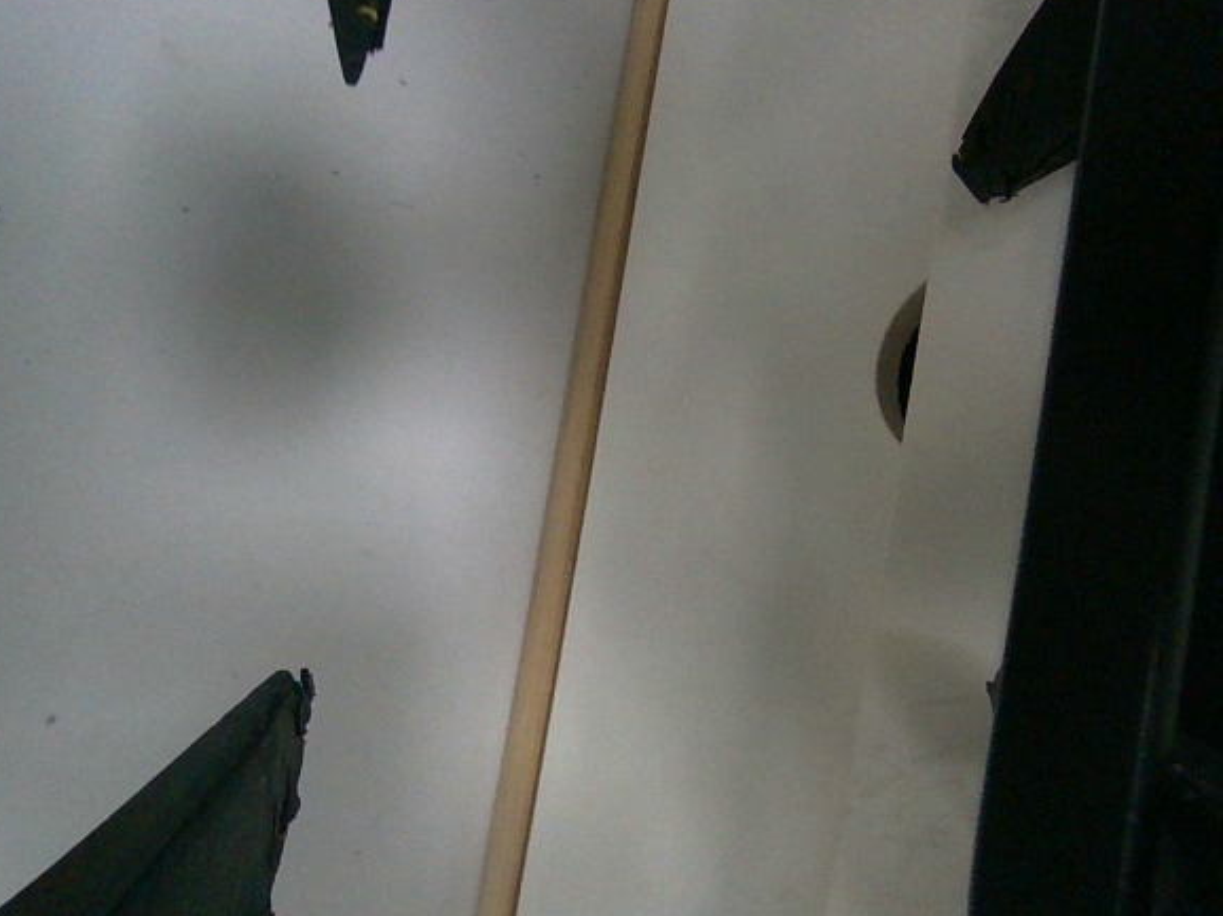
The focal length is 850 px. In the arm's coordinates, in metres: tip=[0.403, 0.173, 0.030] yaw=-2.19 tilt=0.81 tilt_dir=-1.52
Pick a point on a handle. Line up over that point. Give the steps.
Handle: pixel (1097, 519)
Spot straight below the gripper: (612, 674)
Error right in the image ≈ 0.004 m
Error up in the image ≈ 0.022 m
Image right, in the arm's axes = (cos(yaw), sin(yaw)) = (cos(-2.19), sin(-2.19)) = (-0.580, -0.814)
Image up, in the arm's axes = (-sin(yaw), cos(yaw)) = (0.814, -0.580)
Move = error right × image right + error up × image up = 0.004 × (-0.580, -0.814) + 0.022 × (0.814, -0.580) = (0.016, -0.016) m
New position = tip + move = (0.403, 0.173) + (0.016, -0.016) = (0.419, 0.157) m
Distance to move = √(0.016² + (-0.016)²) = 0.023 m
Lined up before moving (within 0.02 m)? 0.023 ≥ 0.02, so no
